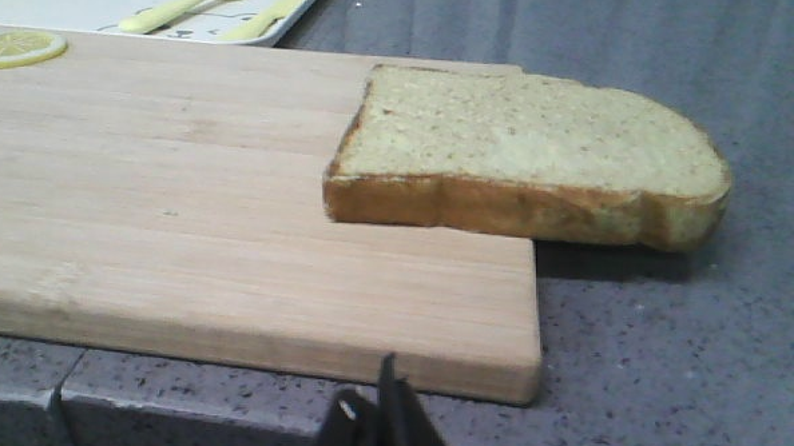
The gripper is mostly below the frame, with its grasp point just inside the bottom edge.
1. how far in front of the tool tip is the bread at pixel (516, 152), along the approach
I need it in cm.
14.2 centimeters
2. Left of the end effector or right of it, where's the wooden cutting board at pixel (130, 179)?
left
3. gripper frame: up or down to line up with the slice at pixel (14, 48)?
up
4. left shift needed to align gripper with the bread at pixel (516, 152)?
no
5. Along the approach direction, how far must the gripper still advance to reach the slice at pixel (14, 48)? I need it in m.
0.276 meters
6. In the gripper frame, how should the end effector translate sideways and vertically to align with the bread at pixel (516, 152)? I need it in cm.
5.3 centimeters right / 2.2 centimeters up
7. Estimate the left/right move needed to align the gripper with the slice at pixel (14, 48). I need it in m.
0.193 meters left
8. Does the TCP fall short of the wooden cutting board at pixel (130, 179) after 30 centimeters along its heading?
no
